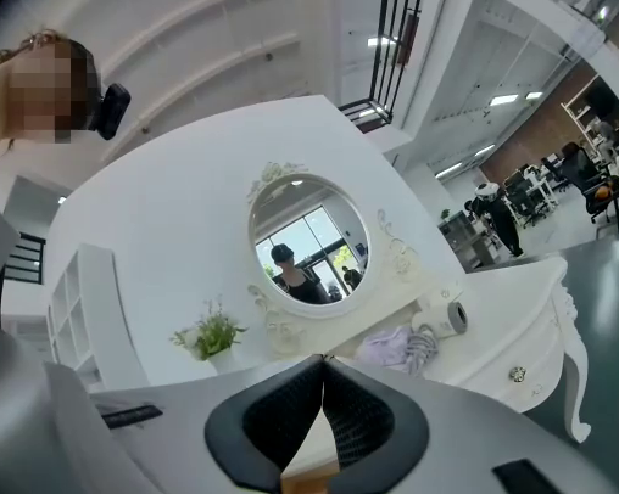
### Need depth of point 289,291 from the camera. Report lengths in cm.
approximately 70.3 centimetres

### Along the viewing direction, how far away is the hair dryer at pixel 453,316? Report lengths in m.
approximately 0.300 metres

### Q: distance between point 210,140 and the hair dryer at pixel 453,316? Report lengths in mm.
approximately 1336 millimetres

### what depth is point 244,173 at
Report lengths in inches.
approximately 32.4 inches

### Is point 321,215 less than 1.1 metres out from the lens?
yes

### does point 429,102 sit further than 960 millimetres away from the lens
yes

